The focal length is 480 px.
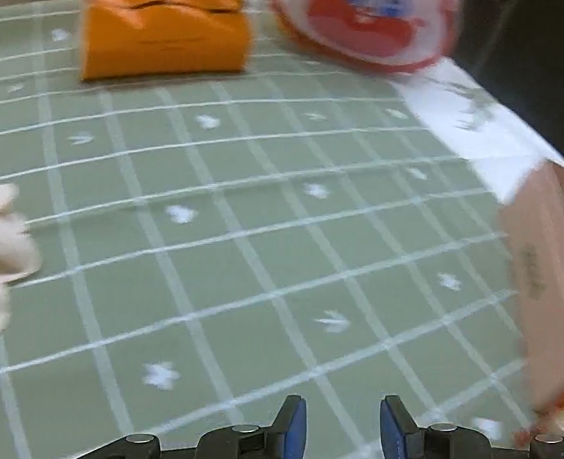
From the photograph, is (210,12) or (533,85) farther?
(533,85)

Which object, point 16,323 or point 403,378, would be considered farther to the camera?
point 403,378

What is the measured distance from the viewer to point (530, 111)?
2084 millimetres

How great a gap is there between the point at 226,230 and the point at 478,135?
332 mm

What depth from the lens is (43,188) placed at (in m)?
0.284

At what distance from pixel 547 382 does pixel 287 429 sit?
0.213 metres

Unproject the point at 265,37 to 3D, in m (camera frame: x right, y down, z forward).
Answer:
(-0.023, -0.220, 0.521)

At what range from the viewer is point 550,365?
248mm

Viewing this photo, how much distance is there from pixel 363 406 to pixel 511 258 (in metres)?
0.191

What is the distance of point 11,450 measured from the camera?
17.1 centimetres

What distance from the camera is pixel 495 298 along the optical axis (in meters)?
0.313

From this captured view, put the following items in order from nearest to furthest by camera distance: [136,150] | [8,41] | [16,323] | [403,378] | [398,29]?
[16,323] → [403,378] → [136,150] → [8,41] → [398,29]

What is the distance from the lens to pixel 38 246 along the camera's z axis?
0.252 metres

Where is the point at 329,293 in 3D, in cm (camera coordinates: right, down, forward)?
(2.8, 3.8, 28.0)

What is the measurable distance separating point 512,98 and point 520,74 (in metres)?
0.136

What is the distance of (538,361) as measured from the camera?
26.1 centimetres

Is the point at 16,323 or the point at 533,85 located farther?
the point at 533,85

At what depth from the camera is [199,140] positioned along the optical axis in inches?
14.00

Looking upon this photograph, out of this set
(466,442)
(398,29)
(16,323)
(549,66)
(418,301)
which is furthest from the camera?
(549,66)

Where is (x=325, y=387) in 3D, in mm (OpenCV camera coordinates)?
(21, 80, 234)

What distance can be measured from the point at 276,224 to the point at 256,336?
87 mm

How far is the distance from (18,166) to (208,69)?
0.200 metres

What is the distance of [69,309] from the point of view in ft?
0.752
